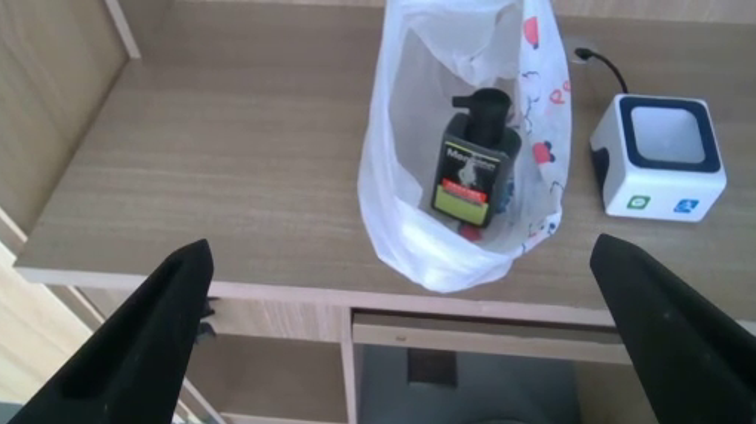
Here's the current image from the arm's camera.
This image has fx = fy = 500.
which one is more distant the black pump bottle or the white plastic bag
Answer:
the white plastic bag
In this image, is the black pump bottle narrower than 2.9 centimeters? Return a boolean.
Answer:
false
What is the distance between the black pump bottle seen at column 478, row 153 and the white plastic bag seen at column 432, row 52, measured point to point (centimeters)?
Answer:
23.3 centimeters
